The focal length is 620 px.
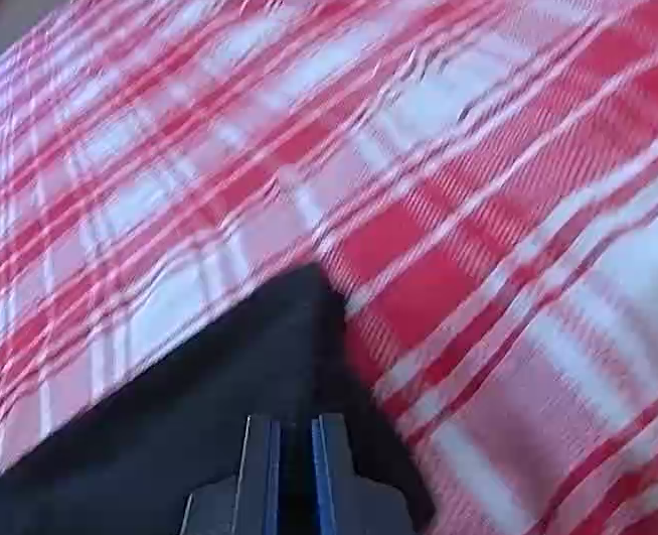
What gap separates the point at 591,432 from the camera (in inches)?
5.37

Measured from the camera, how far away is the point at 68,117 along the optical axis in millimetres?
669

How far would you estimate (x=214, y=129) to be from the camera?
0.45 meters

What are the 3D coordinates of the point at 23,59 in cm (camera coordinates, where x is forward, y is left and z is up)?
(111.9, 62.8, 43.4)

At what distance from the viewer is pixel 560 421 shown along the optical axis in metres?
0.14

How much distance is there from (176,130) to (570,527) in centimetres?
43.8

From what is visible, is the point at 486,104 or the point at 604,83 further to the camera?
the point at 486,104

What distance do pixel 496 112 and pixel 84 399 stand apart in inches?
9.10

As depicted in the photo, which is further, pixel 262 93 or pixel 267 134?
pixel 262 93

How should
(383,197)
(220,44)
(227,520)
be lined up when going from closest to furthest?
(227,520)
(383,197)
(220,44)

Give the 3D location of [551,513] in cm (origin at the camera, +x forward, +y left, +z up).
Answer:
(13.4, -5.5, -5.9)

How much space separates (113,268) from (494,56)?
0.25 metres

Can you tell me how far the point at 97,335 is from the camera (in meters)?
0.31

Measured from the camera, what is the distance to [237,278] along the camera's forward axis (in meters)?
0.28

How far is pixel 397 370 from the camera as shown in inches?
7.37

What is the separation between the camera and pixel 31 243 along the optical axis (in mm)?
484

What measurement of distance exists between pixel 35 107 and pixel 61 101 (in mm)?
87
